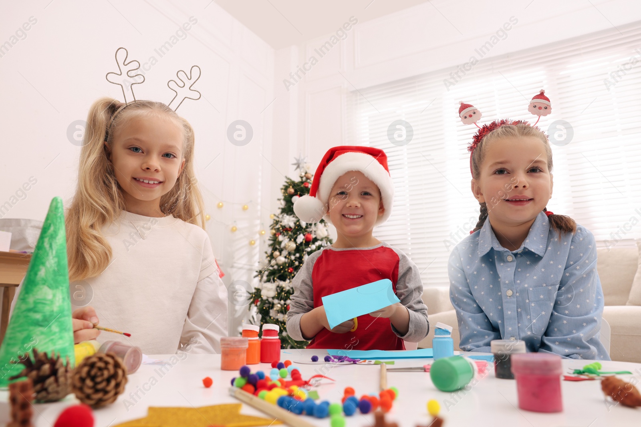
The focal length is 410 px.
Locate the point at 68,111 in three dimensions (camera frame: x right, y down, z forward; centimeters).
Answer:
(-166, -67, 270)

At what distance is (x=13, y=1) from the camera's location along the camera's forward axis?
246 cm

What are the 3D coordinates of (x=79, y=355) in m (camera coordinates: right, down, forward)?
(-0.36, 0.21, 0.62)

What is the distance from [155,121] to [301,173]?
2.63 metres

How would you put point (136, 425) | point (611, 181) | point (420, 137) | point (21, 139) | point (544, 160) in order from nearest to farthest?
1. point (136, 425)
2. point (544, 160)
3. point (21, 139)
4. point (611, 181)
5. point (420, 137)

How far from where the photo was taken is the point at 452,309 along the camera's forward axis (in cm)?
319

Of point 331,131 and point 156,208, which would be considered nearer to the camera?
point 156,208

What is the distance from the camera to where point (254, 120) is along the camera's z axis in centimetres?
455

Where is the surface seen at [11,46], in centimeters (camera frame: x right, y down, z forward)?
(-183, -99, 243)

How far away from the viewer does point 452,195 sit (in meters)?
3.82

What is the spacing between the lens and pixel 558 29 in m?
3.58

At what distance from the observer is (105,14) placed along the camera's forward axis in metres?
3.00

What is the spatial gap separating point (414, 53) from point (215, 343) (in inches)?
150

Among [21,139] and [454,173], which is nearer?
[21,139]

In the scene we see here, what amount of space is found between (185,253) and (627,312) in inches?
95.9

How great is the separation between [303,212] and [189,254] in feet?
1.42

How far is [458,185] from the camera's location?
3.80 m

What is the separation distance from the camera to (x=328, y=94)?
15.1ft

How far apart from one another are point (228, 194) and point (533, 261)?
323cm

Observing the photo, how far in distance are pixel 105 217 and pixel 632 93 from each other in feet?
12.6

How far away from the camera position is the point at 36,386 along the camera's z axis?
453 millimetres

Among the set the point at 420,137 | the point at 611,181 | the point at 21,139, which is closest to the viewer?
the point at 21,139

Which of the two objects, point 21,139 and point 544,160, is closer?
point 544,160
